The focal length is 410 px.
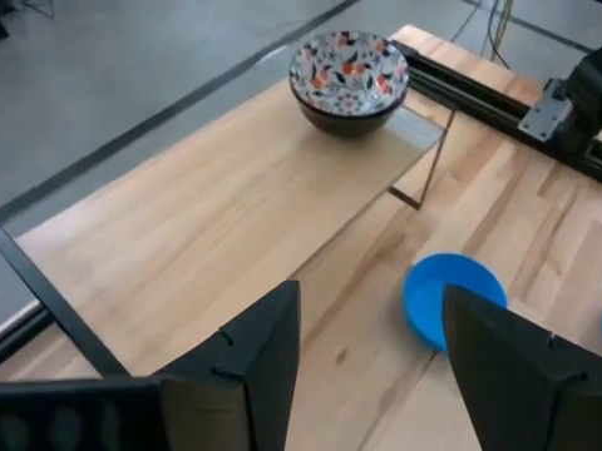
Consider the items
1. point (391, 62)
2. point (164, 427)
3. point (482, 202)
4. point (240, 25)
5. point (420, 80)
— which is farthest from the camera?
point (240, 25)

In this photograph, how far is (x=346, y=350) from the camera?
459 mm

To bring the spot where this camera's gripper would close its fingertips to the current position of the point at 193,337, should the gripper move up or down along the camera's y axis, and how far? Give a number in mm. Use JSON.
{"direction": "down", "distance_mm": 65}

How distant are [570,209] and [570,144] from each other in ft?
0.360

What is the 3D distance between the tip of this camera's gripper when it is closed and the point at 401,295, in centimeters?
40.9

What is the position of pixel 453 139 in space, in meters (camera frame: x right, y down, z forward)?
(0.254, -0.143, 0.657)

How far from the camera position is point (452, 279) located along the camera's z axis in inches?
19.28

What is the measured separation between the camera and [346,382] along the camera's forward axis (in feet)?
1.436

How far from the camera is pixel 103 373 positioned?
0.905 feet

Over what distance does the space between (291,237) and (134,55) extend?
231.6 centimetres

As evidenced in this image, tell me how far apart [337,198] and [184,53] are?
2239 mm

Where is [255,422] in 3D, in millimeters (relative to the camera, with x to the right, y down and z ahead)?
(-7, 32, 66)

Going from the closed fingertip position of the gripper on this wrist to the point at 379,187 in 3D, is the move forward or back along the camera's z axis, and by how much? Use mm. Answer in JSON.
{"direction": "forward", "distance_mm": 296}

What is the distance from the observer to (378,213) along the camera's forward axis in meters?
0.570

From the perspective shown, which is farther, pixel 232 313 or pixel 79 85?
pixel 79 85

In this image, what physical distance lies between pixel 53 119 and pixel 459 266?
6.841 ft

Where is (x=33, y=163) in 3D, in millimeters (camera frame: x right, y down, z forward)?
(-1129, -263, 1826)

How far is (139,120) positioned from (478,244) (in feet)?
6.055

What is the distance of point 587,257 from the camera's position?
1.720 ft

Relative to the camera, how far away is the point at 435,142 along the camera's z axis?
1.458 feet

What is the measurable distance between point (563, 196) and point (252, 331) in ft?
2.167

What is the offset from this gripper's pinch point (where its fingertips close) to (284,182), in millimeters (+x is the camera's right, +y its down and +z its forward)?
(-36, -63, 300)

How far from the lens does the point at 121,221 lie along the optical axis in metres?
0.380

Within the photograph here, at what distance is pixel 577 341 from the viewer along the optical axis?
45.7cm

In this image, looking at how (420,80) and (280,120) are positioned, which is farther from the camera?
(420,80)

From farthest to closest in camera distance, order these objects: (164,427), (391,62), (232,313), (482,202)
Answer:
(482,202) > (391,62) > (232,313) > (164,427)

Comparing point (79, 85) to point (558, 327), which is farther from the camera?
point (79, 85)
